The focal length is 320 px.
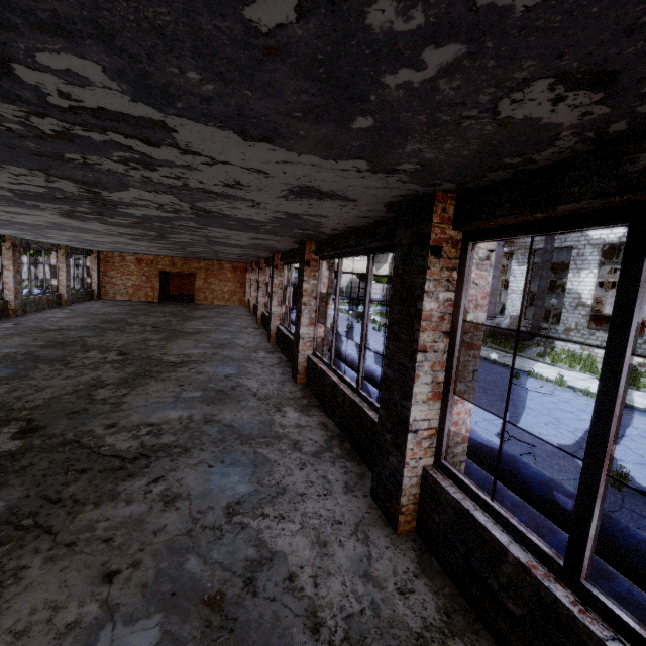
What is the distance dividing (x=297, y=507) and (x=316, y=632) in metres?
1.23

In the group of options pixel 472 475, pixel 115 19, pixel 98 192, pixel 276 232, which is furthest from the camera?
pixel 276 232

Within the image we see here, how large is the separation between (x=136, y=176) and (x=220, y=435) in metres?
3.54

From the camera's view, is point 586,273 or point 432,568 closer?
point 432,568

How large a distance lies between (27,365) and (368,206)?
330 inches

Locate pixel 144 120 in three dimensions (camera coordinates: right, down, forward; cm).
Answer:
(-100, -113, 181)

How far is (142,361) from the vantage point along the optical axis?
323 inches

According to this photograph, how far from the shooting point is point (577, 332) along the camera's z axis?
20.3m

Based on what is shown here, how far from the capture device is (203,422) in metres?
5.17

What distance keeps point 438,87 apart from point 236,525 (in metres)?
3.66

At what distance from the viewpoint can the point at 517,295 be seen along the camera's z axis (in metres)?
24.6

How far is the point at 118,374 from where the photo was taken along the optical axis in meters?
7.10

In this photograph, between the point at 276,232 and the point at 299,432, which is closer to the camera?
the point at 299,432

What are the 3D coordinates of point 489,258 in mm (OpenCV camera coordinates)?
(1526, -589, 2969)

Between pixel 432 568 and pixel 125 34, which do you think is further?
pixel 432 568

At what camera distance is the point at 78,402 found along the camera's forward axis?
557 cm

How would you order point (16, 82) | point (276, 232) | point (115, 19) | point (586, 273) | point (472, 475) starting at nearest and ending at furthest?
point (115, 19) < point (16, 82) < point (472, 475) < point (276, 232) < point (586, 273)

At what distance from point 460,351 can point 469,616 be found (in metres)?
2.00

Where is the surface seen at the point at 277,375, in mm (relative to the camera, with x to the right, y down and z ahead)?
(-1119, 1291, 7871)

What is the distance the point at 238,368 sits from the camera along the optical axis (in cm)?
822

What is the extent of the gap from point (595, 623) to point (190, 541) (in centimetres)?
290

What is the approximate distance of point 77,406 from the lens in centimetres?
541

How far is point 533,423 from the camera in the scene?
9188 millimetres
